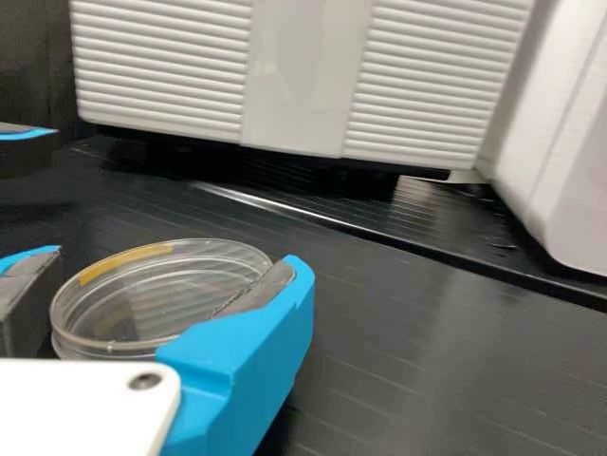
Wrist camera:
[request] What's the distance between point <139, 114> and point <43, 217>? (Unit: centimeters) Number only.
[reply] 9.8
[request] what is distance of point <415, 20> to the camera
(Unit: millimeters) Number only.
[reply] 283
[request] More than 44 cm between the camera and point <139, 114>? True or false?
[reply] False
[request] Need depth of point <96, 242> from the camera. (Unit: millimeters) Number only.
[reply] 243
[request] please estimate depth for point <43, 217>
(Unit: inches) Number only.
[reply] 10.2
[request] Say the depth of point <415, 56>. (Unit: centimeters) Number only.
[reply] 29.4
